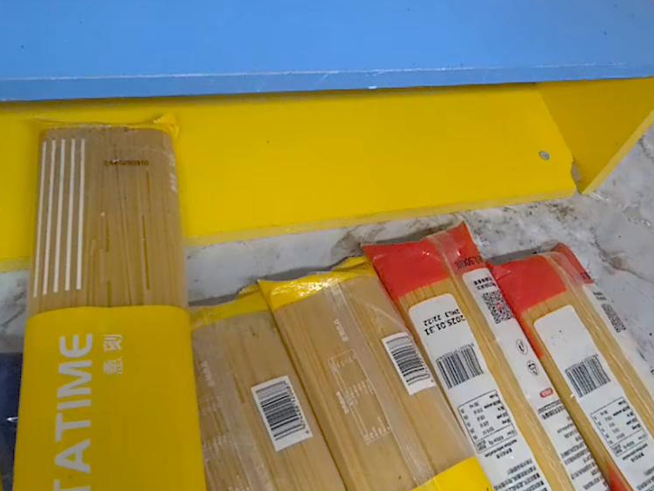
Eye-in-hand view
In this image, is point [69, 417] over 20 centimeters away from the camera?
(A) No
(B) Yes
(B)
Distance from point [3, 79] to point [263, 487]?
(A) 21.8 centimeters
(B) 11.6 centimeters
(A)
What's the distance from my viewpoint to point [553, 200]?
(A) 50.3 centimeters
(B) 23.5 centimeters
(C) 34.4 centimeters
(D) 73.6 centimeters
(A)
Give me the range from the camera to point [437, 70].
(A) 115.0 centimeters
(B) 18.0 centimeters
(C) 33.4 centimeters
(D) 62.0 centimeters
(C)
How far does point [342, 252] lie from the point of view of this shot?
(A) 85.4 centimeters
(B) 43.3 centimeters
(B)
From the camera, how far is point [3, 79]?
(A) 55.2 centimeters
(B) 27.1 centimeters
(B)
